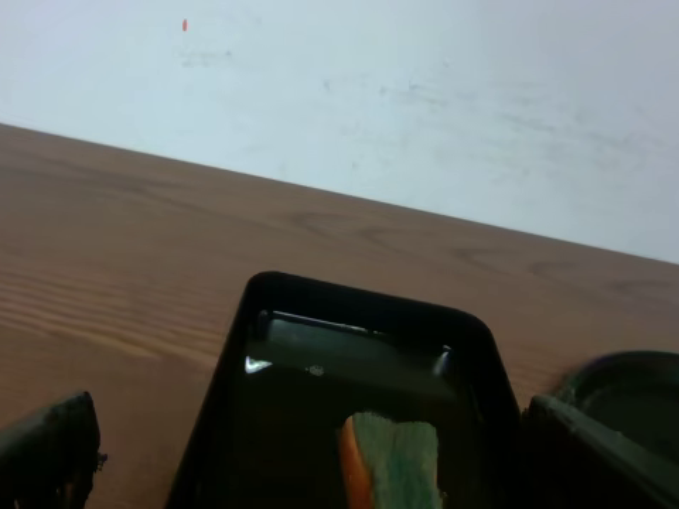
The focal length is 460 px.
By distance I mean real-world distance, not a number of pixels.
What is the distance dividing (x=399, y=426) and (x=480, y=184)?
417 millimetres

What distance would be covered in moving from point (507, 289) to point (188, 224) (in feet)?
1.122

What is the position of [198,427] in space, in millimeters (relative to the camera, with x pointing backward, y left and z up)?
(-229, 72, -88)

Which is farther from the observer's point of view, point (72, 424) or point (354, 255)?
point (354, 255)

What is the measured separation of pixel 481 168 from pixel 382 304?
0.319m

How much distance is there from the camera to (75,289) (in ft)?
1.135

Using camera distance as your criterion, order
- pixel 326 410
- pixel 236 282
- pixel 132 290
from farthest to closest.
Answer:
1. pixel 236 282
2. pixel 132 290
3. pixel 326 410

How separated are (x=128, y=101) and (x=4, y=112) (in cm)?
16.9

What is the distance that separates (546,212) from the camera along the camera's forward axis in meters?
0.633

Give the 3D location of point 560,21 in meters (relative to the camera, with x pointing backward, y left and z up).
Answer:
(-0.522, -0.245, 0.258)

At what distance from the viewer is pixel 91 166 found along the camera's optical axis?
1.715ft

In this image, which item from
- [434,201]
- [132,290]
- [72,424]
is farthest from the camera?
[434,201]

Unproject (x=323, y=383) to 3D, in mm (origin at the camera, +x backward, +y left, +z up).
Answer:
(-319, 12, -90)

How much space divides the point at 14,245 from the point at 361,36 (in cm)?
41.2

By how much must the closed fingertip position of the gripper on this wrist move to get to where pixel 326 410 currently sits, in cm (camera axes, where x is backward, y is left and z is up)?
(-20.6, 0.2, -6.9)

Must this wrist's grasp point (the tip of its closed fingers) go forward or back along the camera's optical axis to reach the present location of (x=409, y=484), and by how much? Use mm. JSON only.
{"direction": "forward", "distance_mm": 144}

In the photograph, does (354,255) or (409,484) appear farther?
(354,255)

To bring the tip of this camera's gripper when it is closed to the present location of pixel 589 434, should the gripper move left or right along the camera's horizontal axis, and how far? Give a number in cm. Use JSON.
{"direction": "right", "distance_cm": 4.8}

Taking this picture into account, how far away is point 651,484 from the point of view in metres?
0.064

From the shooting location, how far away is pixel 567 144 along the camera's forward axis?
588 millimetres

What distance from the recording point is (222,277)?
1.319 feet

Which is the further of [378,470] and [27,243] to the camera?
[27,243]

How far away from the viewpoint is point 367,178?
0.606m

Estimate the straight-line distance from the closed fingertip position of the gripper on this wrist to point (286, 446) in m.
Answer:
0.195

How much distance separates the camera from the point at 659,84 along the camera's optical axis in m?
0.556

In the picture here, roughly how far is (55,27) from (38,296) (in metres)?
0.363

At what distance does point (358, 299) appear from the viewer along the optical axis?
0.361 metres
